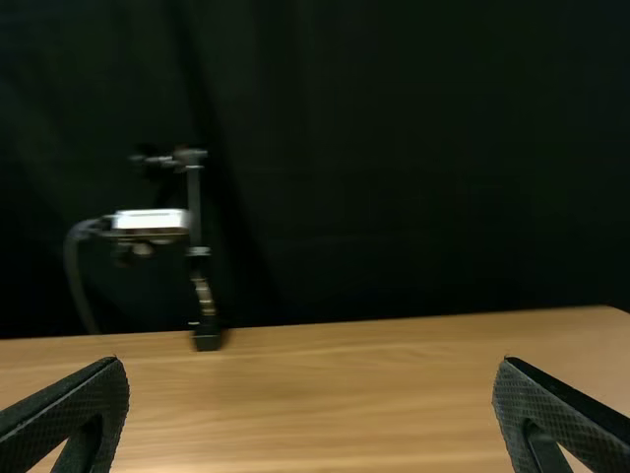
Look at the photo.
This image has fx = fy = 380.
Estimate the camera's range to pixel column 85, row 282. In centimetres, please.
81.9
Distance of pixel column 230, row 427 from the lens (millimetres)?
512
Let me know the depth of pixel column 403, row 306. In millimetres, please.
794
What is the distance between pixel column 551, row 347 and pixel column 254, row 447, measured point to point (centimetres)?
46.0
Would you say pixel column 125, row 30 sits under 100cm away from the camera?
Yep.
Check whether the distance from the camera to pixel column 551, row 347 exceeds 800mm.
Nope.
